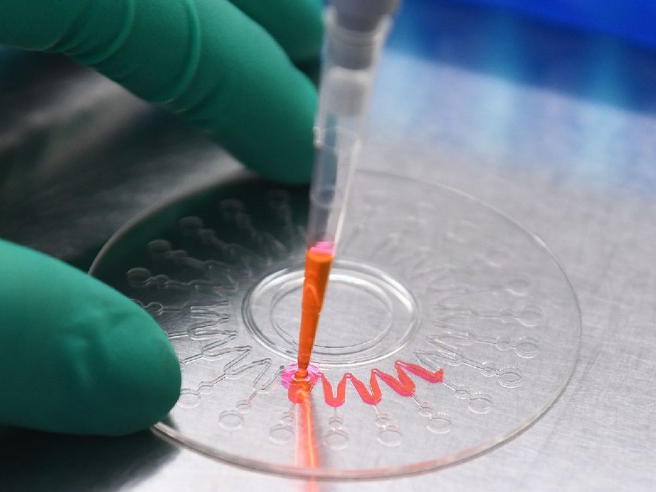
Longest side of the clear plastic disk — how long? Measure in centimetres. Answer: 8.1
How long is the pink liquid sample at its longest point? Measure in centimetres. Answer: 2.4
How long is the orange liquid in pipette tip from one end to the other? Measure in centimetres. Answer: 2.1
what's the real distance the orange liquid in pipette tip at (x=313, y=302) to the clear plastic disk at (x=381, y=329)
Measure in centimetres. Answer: 1.9
